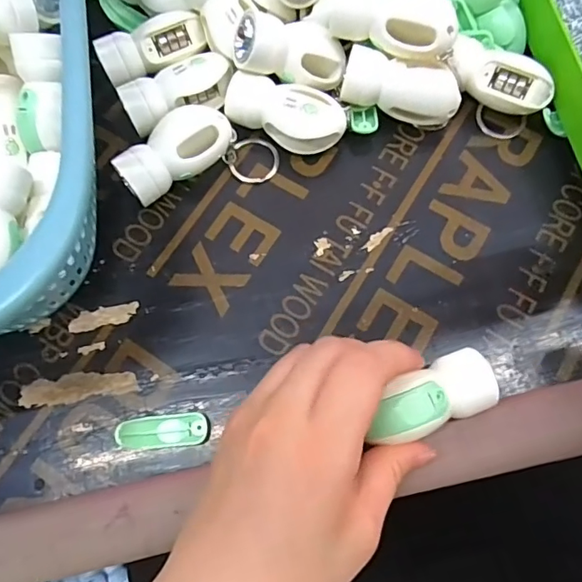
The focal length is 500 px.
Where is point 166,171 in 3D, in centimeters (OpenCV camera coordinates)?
(-6.8, -6.5, 27.1)

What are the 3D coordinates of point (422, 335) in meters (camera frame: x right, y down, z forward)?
(0.069, 0.023, 0.261)

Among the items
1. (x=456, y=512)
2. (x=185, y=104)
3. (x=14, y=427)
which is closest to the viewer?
(x=14, y=427)

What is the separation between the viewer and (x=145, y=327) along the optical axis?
266 mm

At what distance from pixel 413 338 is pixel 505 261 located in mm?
68

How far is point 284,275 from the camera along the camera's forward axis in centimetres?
27.5

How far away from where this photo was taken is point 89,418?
253mm

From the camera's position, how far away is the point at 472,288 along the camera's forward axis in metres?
0.269

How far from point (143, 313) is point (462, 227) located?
0.181 m

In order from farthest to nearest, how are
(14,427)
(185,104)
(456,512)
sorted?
(456,512), (185,104), (14,427)

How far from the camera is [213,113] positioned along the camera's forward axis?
279 mm

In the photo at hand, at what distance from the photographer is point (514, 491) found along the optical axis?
1.143ft

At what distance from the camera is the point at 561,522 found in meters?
0.351

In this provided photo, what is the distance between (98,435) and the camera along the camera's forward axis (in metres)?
0.249

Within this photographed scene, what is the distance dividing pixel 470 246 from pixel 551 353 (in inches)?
2.71

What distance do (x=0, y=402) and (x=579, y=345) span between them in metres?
0.298

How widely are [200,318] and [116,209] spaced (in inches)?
3.29

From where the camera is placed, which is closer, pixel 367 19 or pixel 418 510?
pixel 367 19

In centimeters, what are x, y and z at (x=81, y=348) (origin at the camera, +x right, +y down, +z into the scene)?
(-11.0, 3.0, 26.3)

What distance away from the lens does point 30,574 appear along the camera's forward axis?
0.224m

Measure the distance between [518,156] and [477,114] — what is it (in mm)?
35

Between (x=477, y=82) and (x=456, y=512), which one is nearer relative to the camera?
(x=477, y=82)

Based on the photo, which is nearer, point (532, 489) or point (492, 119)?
point (492, 119)
